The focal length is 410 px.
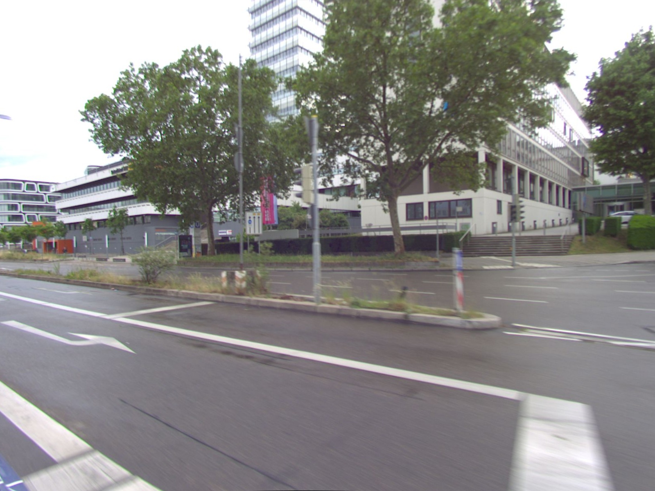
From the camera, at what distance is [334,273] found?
24.4 m

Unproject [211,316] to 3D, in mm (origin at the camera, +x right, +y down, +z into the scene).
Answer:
(-3330, 1977, 11515)

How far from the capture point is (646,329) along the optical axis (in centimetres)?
769

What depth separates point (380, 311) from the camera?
8.88 meters

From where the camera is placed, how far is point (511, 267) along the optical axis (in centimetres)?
2303

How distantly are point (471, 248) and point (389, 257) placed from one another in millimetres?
5695

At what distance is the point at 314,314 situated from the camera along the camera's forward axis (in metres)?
9.16

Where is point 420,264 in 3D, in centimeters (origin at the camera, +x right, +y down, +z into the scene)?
(523, 103, 2346)

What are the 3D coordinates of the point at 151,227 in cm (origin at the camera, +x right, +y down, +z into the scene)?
(-3442, -348, 7794)

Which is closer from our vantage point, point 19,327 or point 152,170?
point 19,327

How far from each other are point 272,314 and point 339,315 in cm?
183

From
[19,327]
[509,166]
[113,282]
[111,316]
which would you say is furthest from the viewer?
[509,166]

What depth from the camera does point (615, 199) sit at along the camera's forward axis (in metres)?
66.7

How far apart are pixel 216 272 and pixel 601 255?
25842mm

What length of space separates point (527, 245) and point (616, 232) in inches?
244

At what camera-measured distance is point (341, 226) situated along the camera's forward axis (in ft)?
168

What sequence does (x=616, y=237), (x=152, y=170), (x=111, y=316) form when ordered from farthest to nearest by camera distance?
(x=152, y=170), (x=616, y=237), (x=111, y=316)

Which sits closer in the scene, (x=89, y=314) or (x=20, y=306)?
(x=89, y=314)

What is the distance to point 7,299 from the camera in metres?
15.6

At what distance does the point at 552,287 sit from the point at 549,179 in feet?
163

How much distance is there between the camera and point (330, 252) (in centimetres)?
3313

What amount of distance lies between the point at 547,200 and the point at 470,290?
48.3 metres

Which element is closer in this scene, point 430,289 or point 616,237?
point 430,289
